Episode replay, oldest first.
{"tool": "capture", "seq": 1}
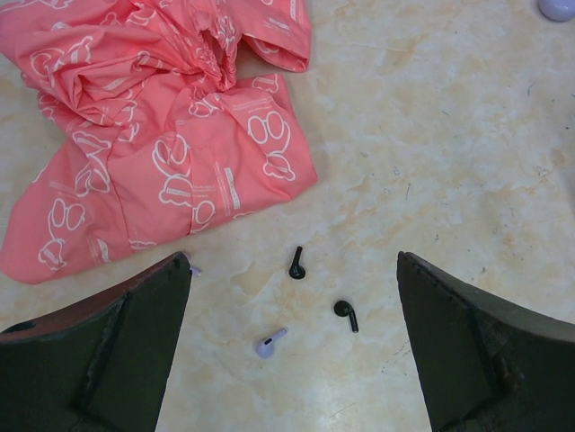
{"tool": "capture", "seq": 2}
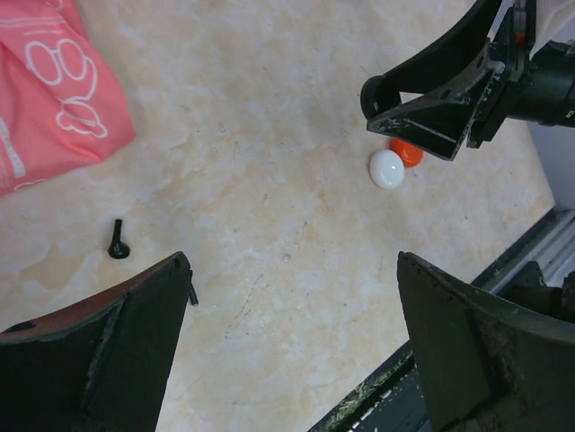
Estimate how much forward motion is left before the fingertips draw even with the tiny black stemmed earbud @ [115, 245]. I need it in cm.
It's 7.7 centimeters.
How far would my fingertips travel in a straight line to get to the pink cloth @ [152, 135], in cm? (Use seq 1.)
Around 21.9 centimeters to the pink cloth @ [152, 135].
